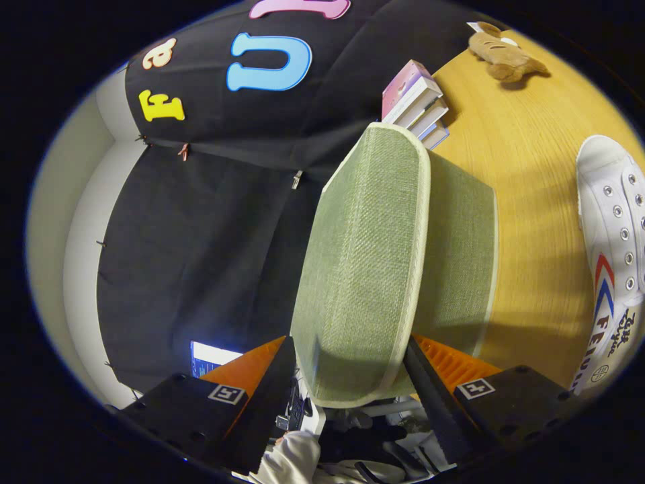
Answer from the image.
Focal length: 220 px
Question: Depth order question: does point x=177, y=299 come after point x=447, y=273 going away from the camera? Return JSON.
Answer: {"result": true}

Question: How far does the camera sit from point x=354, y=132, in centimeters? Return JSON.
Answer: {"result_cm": 83.9}

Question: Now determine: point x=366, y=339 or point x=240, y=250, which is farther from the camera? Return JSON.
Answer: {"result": "point x=240, y=250"}

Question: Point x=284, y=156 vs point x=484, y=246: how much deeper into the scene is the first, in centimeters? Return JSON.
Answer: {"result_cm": 85.0}

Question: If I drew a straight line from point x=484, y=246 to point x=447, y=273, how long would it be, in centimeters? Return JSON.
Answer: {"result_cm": 7.0}

